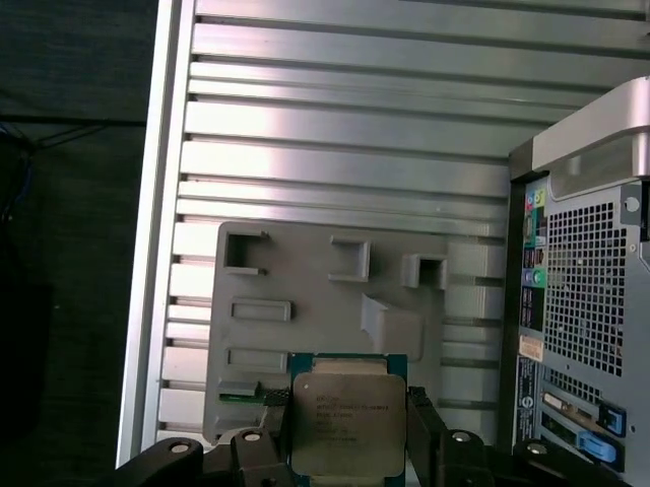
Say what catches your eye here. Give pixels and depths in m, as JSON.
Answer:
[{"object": "cpu", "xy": [347, 431], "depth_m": 0.150}, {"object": "grey tray", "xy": [325, 294], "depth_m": 0.381}]

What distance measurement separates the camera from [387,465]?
0.490 feet

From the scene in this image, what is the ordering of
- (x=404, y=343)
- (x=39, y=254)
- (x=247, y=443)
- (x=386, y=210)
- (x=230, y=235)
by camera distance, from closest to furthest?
(x=247, y=443) → (x=404, y=343) → (x=230, y=235) → (x=386, y=210) → (x=39, y=254)

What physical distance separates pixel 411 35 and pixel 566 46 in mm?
157

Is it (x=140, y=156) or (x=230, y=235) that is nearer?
(x=230, y=235)

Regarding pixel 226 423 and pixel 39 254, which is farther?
pixel 39 254

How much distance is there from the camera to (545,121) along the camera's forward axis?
1.300ft

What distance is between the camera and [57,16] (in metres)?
1.272

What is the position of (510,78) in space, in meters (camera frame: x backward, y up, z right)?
(-0.399, 0.169, 0.187)

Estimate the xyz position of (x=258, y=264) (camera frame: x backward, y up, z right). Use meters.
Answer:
(-0.382, -0.016, -0.061)

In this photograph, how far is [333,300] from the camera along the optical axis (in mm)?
380

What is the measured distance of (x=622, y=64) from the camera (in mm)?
401

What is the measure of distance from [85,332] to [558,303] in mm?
1281

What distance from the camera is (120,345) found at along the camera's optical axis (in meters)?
1.202

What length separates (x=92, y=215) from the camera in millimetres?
1229

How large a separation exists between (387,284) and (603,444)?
0.197 m

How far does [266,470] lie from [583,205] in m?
0.295

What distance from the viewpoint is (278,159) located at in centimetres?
39.3
